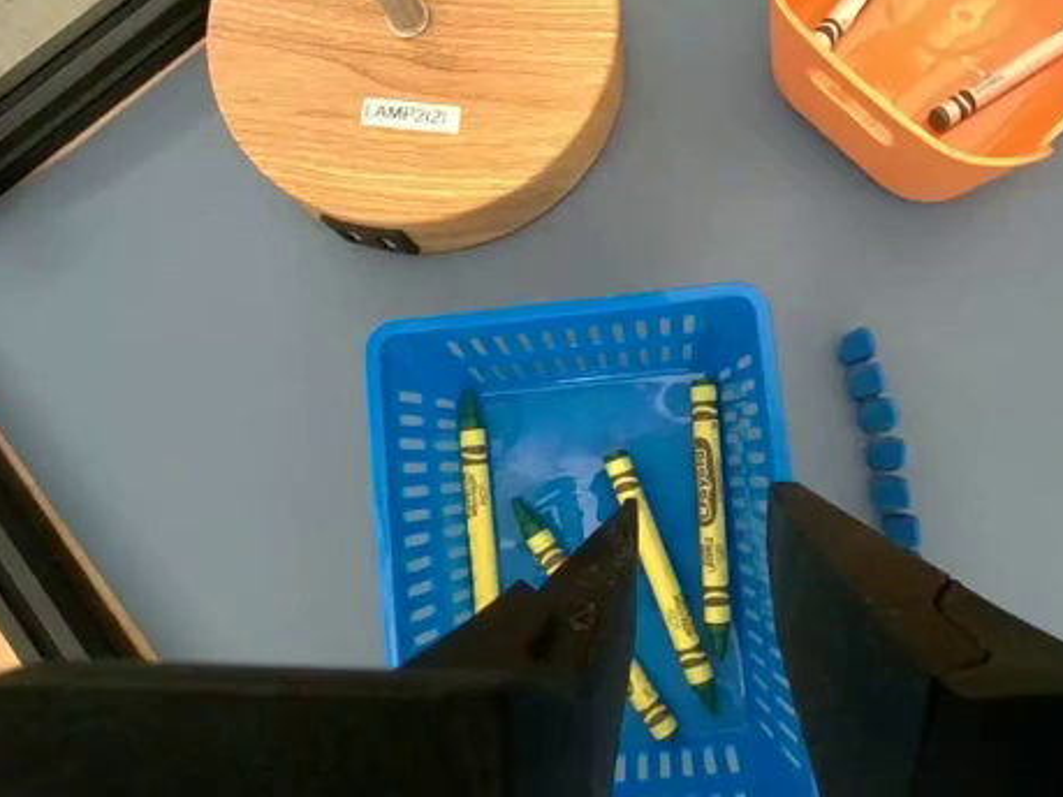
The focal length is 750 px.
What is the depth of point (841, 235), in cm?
26.3
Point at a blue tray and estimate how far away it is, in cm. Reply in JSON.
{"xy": [577, 369], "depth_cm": 25.0}
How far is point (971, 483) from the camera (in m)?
0.252
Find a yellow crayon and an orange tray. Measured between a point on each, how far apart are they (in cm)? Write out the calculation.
Yellow crayon: pixel (670, 601), depth ≈ 24.4 cm
Orange tray: pixel (955, 17), depth ≈ 26.6 cm
Offset in the image plane ≈ 22.7 cm
Depth offset = 26.6 - 24.4 = 2.2 cm
Distance = √(offset in the image plane² + depth offset²) = √(22.7² + 2.2²) = 22.8 cm
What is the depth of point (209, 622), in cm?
26.2
